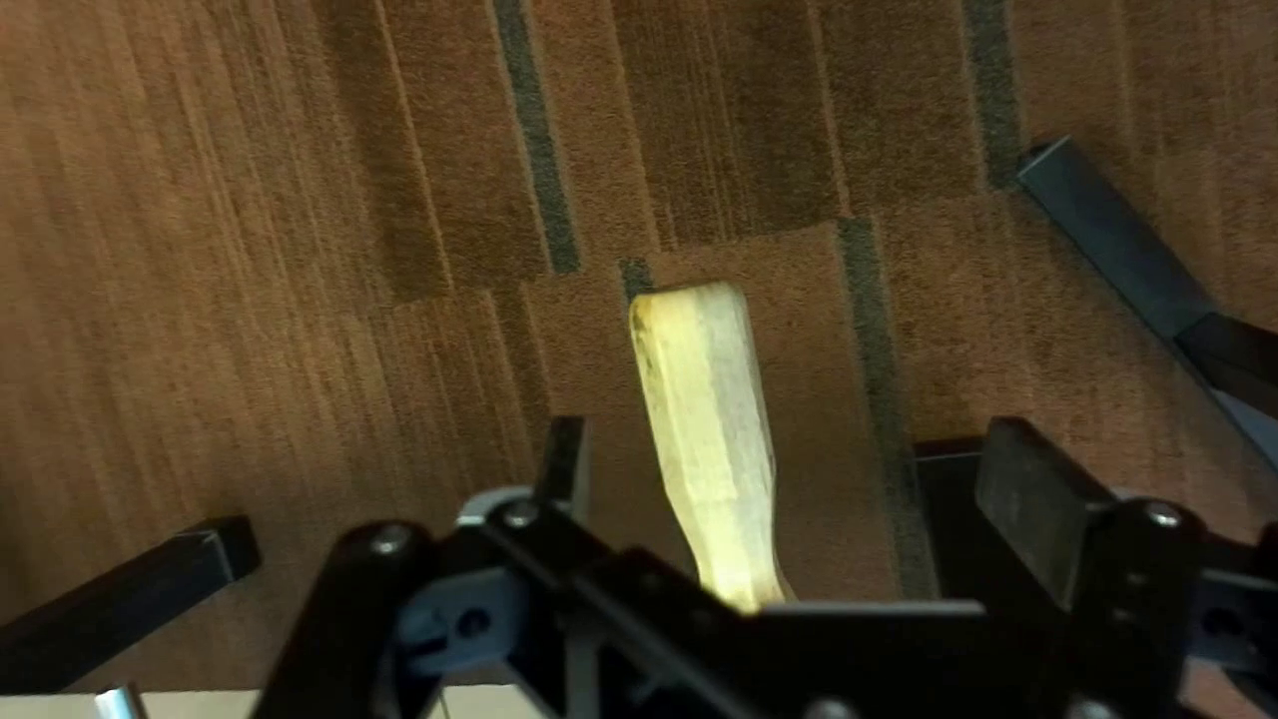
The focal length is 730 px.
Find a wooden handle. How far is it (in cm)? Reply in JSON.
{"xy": [690, 321], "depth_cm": 21.3}
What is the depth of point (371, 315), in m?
1.234
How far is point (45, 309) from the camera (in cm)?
141.0
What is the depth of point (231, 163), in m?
1.233
